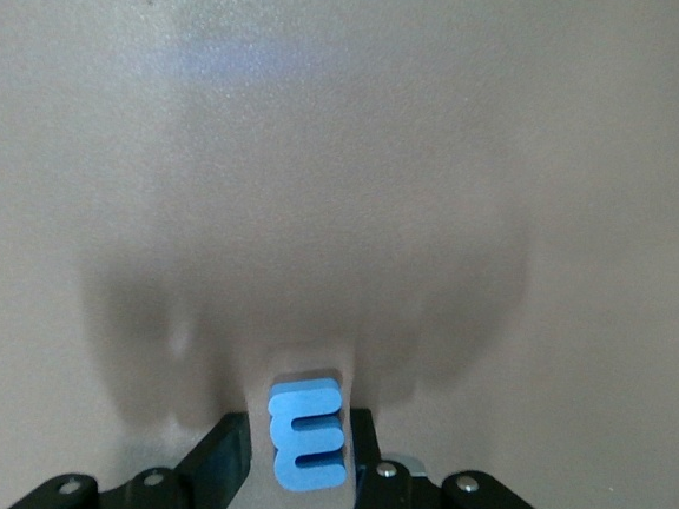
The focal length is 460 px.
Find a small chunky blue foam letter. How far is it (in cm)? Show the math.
Pixel: (304, 438)
Edges: (303, 379), (313, 491)
Apparent span = √((313 - 303)² + (491 - 379)²) = 112 px
Real span ≈ 3.6 cm
Distance = focal length × real span / apparent span = 460 × 3.6 / 112 = 14.8 cm
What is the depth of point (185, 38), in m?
0.128
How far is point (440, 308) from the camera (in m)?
0.155
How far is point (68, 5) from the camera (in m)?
0.123
